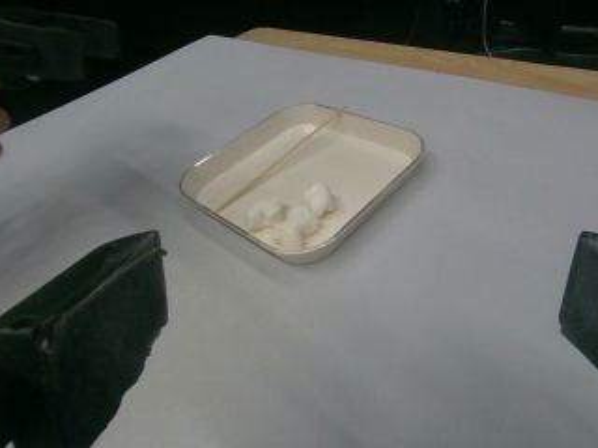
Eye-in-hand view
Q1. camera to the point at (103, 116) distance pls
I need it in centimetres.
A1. 48.6

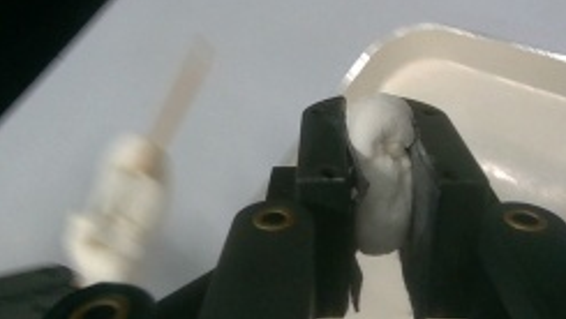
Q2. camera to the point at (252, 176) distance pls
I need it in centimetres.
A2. 27.0

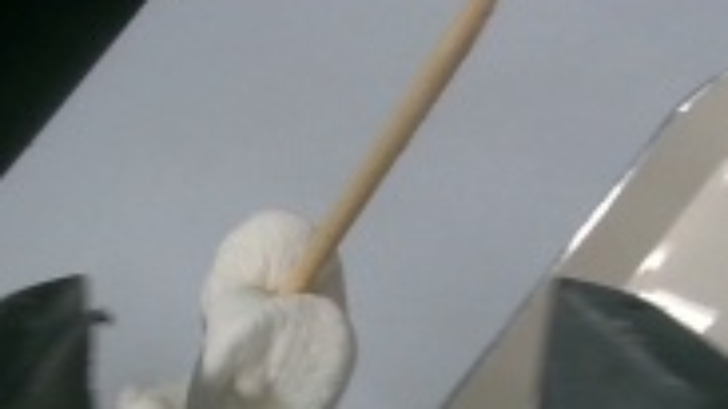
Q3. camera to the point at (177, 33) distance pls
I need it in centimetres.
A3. 42.5

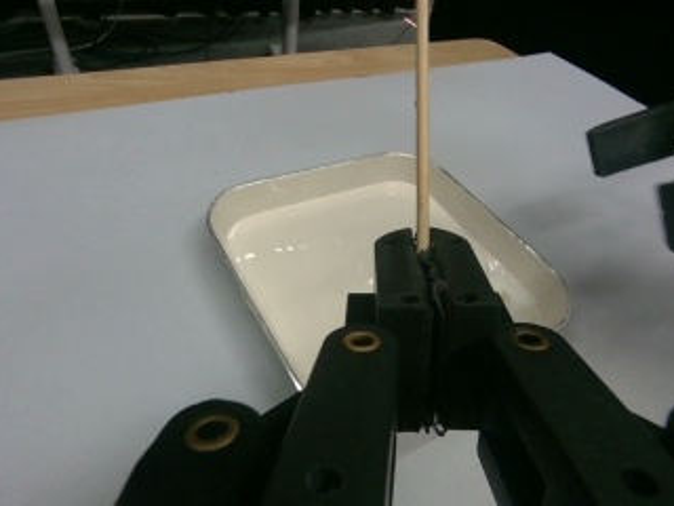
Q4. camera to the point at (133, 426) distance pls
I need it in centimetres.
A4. 17.4

